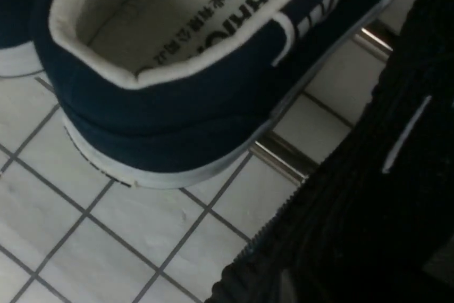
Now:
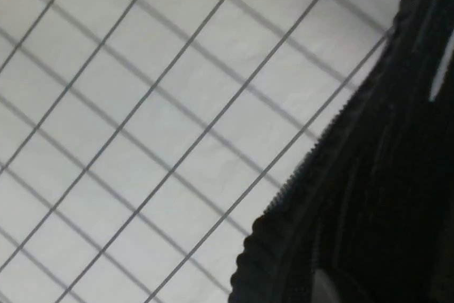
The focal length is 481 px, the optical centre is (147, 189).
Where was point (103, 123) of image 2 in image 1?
out of view
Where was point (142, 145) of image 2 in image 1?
out of view
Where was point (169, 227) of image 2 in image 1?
out of view
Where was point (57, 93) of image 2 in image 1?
out of view
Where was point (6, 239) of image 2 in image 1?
out of view
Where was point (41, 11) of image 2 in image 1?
out of view
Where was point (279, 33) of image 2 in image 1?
out of view
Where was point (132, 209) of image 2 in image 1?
out of view
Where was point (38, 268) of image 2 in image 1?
out of view
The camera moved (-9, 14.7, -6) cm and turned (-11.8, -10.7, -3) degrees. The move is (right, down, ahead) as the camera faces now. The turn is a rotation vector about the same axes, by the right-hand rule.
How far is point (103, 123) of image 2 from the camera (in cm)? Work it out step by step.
Same point in image 1: out of view, so can't triangulate
Depth ≈ 33.0 cm
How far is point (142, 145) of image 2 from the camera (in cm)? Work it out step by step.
Same point in image 1: out of view, so can't triangulate
Depth ≈ 32.5 cm
